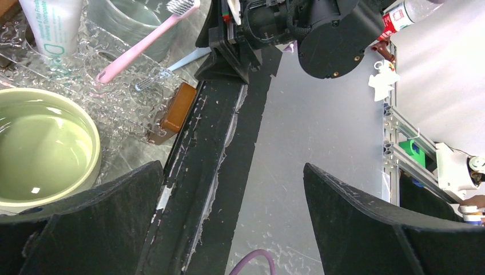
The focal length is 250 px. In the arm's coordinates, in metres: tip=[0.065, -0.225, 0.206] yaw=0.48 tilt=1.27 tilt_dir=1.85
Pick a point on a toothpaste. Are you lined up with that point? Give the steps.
Toothpaste: pixel (52, 15)
Where the gripper would land, going straight down: (151, 193)
Error right in the picture: about -0.118 m
Error up in the picture: about 0.120 m
Picture right, in the arm's axes = (cos(yaw), sin(yaw)) = (cos(0.48), sin(0.48)) = (0.887, 0.462)
Picture up, in the arm's axes = (-sin(yaw), cos(yaw)) = (-0.462, 0.887)
Move = error right * picture right + error up * picture up = -0.118 * (0.887, 0.462) + 0.120 * (-0.462, 0.887) = (-0.160, 0.052) m
New position = tip + move = (0.065, -0.225) + (-0.160, 0.052) = (-0.095, -0.173) m
Distance to move = sqrt((-0.160)^2 + 0.052^2) = 0.168 m
Lined up (within 0.02 m)? 0.168 >= 0.02, so no
